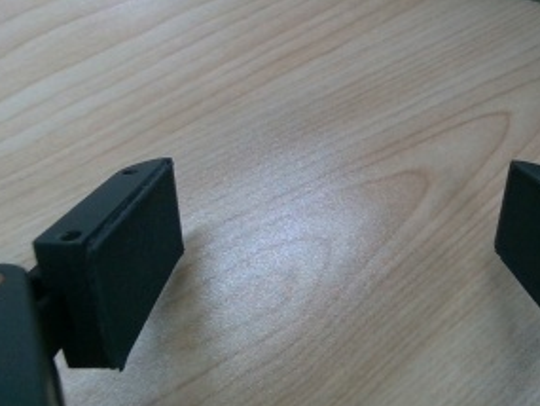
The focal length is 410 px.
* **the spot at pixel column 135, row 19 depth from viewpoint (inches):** 6
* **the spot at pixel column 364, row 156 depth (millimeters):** 122
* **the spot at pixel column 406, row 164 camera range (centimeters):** 12
